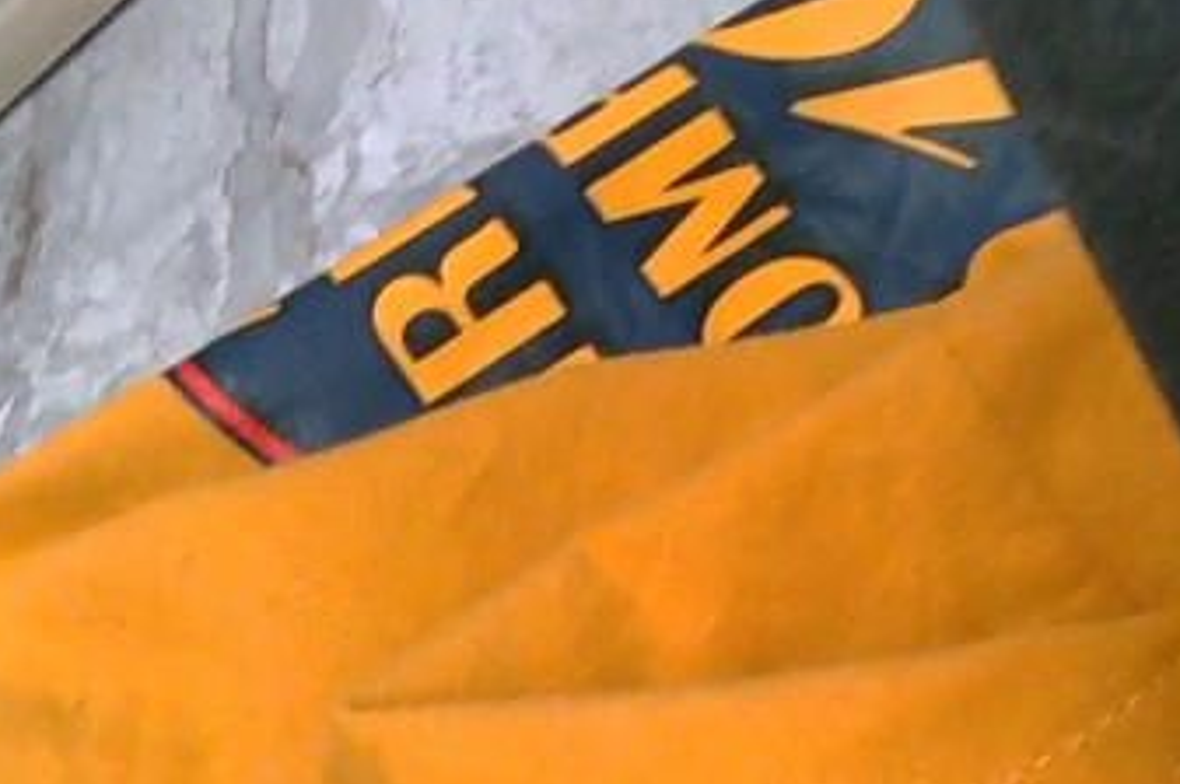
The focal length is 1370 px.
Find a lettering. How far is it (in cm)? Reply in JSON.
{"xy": [768, 288], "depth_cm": 18.3}
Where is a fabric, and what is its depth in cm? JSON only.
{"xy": [754, 761], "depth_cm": 10.3}
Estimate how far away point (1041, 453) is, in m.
0.128
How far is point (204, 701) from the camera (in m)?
0.156
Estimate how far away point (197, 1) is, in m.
0.223
